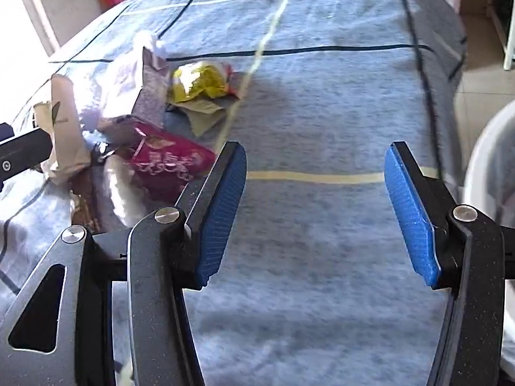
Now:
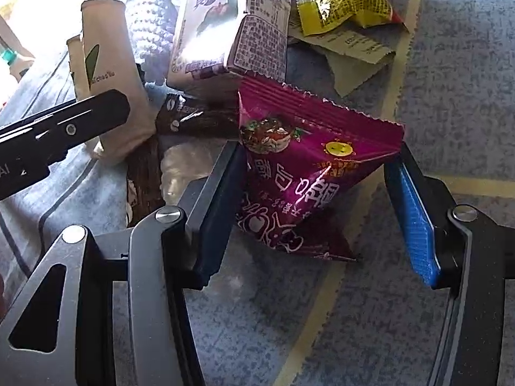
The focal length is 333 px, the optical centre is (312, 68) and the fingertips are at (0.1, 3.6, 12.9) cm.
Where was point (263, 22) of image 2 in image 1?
[150, 92]
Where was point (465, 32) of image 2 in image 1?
[273, 95]
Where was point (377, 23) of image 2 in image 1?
[220, 95]
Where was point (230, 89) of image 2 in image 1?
[133, 131]
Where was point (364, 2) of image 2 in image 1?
[211, 82]
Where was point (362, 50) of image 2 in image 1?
[205, 108]
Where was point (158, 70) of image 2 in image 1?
[91, 122]
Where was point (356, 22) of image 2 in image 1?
[206, 94]
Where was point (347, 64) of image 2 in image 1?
[197, 117]
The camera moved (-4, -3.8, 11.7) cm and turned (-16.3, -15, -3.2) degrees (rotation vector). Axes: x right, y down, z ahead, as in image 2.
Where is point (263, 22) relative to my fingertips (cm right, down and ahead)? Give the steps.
In image 1: (150, 92)
Lens distortion: too large to triangulate
Estimated depth ≈ 14.9 cm
Right of the camera = (x - centre x) · depth / focal length = (263 - 312) · 14.9 / 333 = -2.2 cm
Down from the camera = (y - centre y) · depth / focal length = (22 - 68) · 14.9 / 333 = -2.1 cm
Offset = (right, down, depth) - fingertips = (-2.2, -2.1, 14.9) - (0.1, 3.6, 12.9) = (-2.3, -5.7, 2.0) cm
Between the fingers? no
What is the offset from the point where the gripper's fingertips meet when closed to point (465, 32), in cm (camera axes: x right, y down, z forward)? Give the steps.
In image 1: (273, 95)
Lens distortion: too large to triangulate
Estimated depth ≈ 16.2 cm
Right of the camera ≈ 8.1 cm
Down from the camera ≈ -1.9 cm
Offset = (right, down, depth) - fingertips = (8.1, -1.9, 16.2) - (0.1, 3.6, 12.9) = (8.0, -5.5, 3.3) cm
Between the fingers? no
